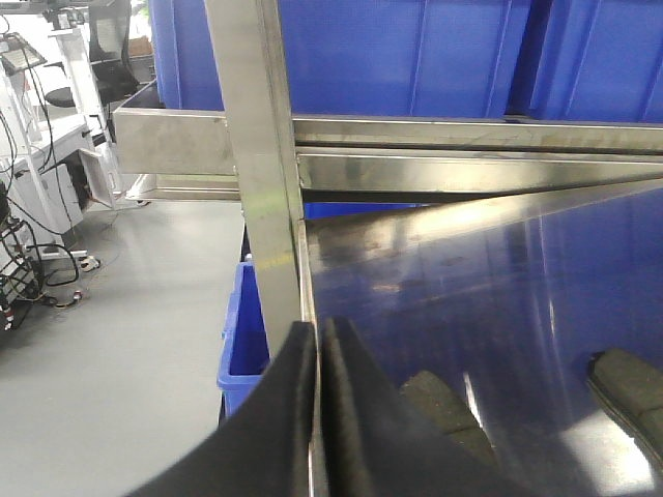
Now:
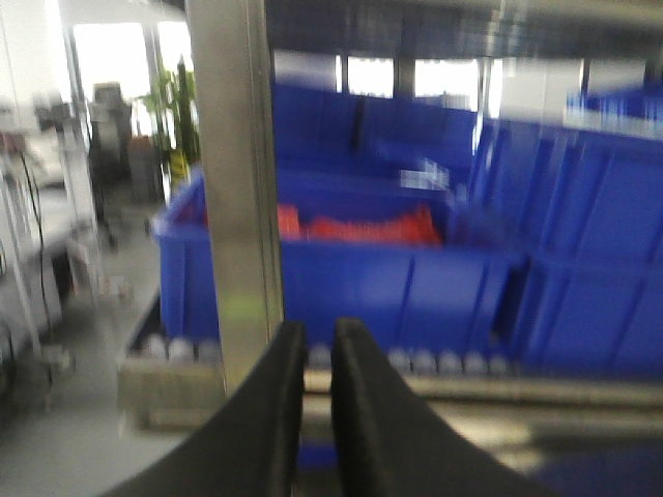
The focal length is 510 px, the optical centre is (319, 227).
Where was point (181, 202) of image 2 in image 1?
out of view
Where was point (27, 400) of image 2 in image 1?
[56, 293]
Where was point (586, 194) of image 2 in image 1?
out of view
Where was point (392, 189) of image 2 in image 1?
out of view
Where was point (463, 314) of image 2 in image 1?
[480, 72]
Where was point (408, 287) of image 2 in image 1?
[419, 40]
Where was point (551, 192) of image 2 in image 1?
out of view
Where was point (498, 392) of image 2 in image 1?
[519, 138]
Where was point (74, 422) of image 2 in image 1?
[103, 309]
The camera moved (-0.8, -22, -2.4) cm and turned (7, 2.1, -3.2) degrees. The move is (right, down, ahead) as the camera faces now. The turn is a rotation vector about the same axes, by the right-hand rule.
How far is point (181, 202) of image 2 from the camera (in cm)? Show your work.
Match in image 1: out of view, so can't triangulate
Depth by eye: about 69.2 cm
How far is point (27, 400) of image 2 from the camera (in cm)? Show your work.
Match in image 1: (56, 293)
Lens distortion: small
Corrected for the turn = (56, 293) rotated by (-7, -2.1, 3.2) degrees = (20, 344)
Disparity in y = 344 - 400 = -56 px
Pixels from centre = 344 - 227 = 117 px
Depth = (focal length * move down - pixels from centre * move ahead) / disparity = (510 * (-22) - 117 * (-2.4)) / (-56) = (-11220 - (-280.8)) / (-56) = -10939.2 / (-56) = 195.3 cm
